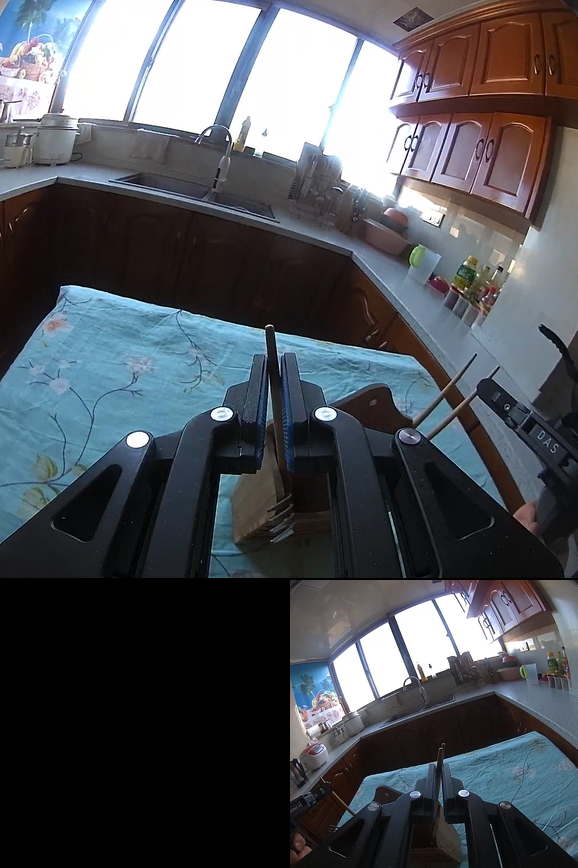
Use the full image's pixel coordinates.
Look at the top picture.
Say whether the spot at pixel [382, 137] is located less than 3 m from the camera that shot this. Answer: yes
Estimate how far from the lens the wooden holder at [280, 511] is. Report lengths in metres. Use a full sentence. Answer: Judging by eye, the wooden holder at [280, 511] is 0.12 m from the camera.
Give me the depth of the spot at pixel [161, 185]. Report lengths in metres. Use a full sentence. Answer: The estimated depth of the spot at pixel [161, 185] from the camera is 1.22 m.
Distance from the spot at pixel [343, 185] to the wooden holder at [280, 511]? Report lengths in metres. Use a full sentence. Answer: Measured in 3D, the distance from the wooden holder at [280, 511] to the spot at pixel [343, 185] is 1.58 m.
